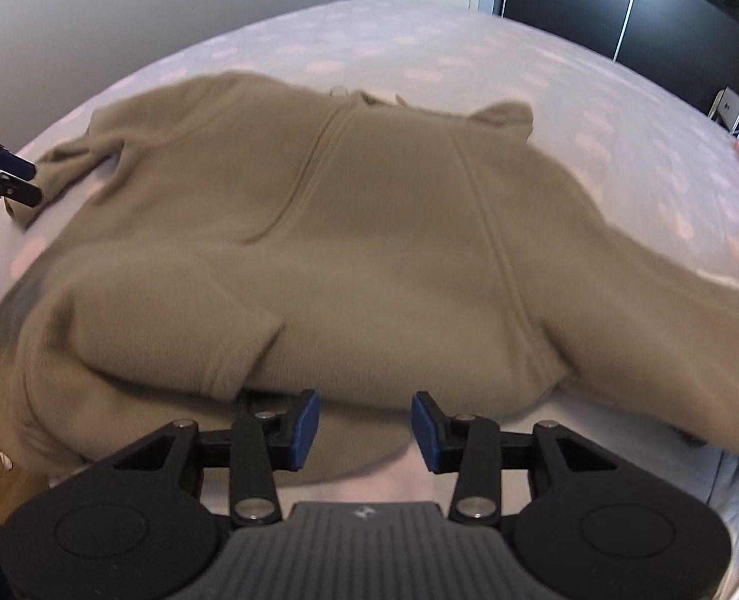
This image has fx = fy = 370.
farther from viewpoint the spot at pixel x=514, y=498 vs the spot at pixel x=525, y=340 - the spot at pixel x=525, y=340
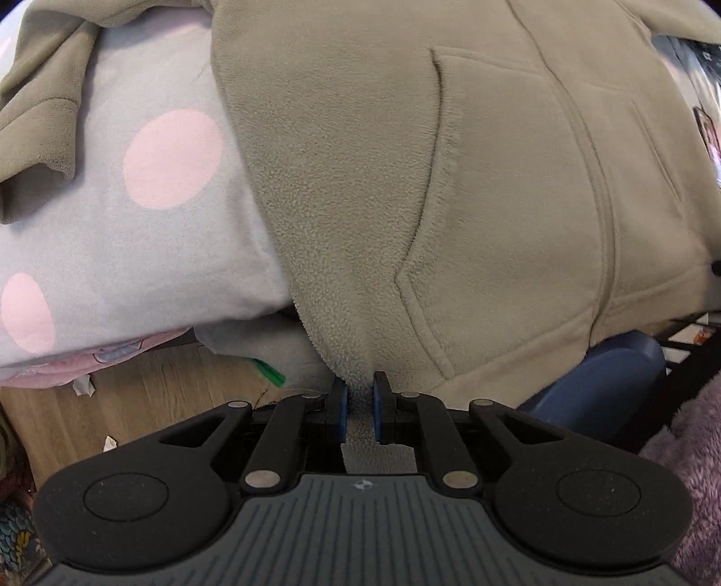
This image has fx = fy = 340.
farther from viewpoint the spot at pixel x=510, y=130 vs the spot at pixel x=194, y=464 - the spot at pixel x=510, y=130
